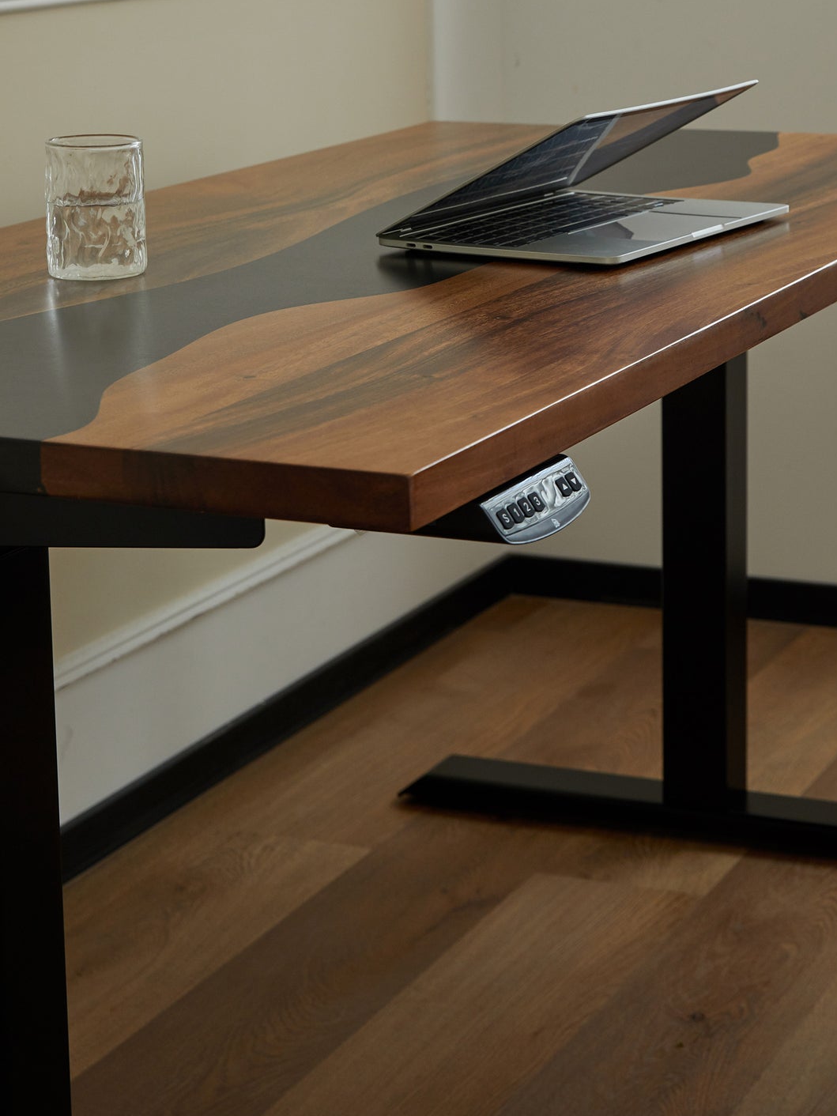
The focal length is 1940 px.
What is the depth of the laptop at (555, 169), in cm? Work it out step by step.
Endpoints: (380, 244), (787, 208)
Physical span ≈ 35.5 cm
Apparent span = √((787 − 380)² + (244 − 208)²) = 409 px
Depth = focal length × physical span ÷ apparent span = 1940 × 35.5 ÷ 409 = 168.4 cm
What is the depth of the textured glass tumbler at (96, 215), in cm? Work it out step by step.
Endpoints: (95, 134), (95, 280)
Physical span ≈ 11.8 cm
Apparent span = 280 − 134 = 146 px
Depth = focal length × physical span ÷ apparent span = 1940 × 11.8 ÷ 146 = 156.8 cm
